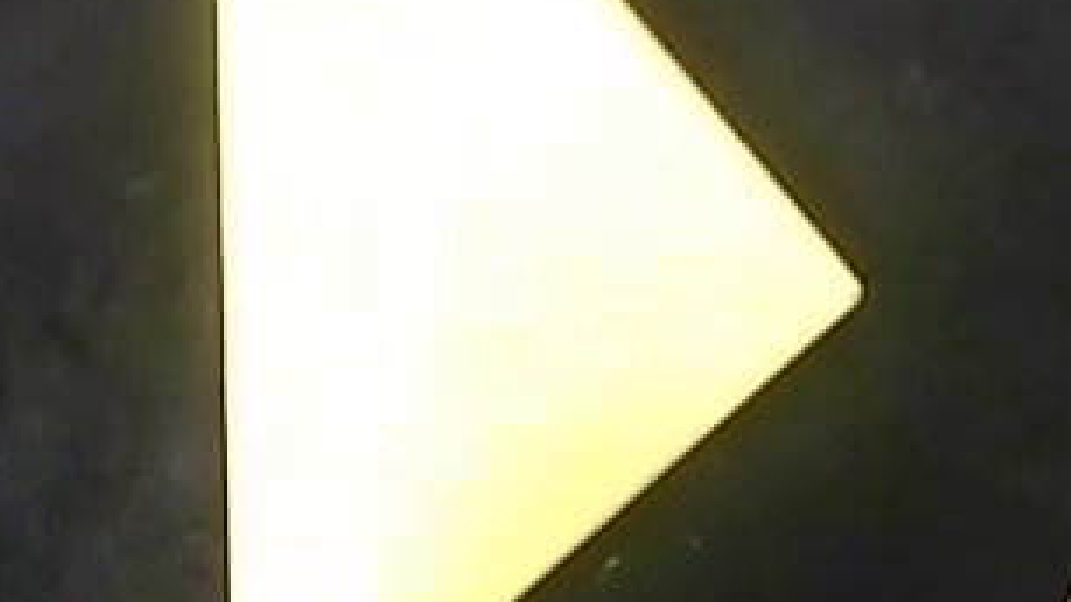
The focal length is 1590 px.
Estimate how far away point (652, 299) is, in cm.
12.2
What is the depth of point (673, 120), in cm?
11.9
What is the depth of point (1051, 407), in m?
0.131
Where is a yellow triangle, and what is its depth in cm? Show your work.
Position in the image: (516, 271)
Opposite edges: (225, 225), (799, 212)
Apparent size = √((799 - 225)² + (225 - 212)²) = 574 px
Physical size ≈ 4.4 cm
Depth = focal length × physical size / apparent size = 1590 × 4.4 / 574 = 12.2 cm
